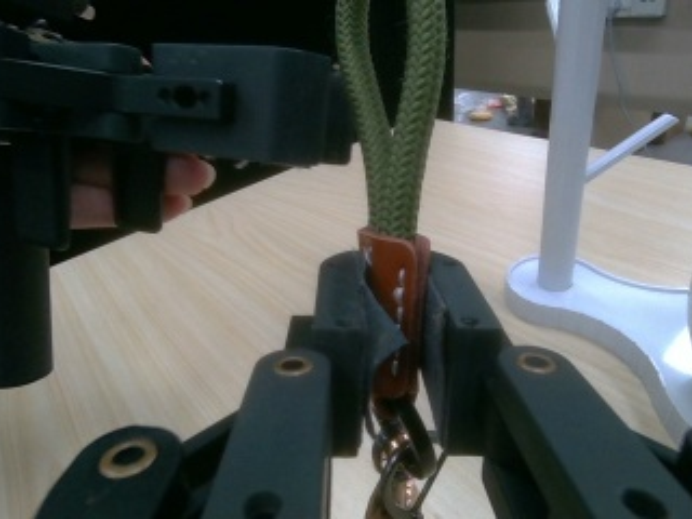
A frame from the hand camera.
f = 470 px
Query: I wonder if the surface at (243, 57) is further away from the camera than the surface at (688, 158).
Result: nope
Query: the camera and the surface at (407, 174) more than 0.054m apart?
Result: yep
Query: Looking at this photo, would you say the surface at (42, 150) is nearer to the camera than the surface at (684, 301)?
Result: yep
Query: What's the camera's distance to the surface at (606, 353)?
Result: about 0.252m
Query: Depth to the surface at (504, 29), please.
Result: about 1.650m
Query: The surface at (504, 29) and the surface at (684, 301): distance?
Result: about 1.667m
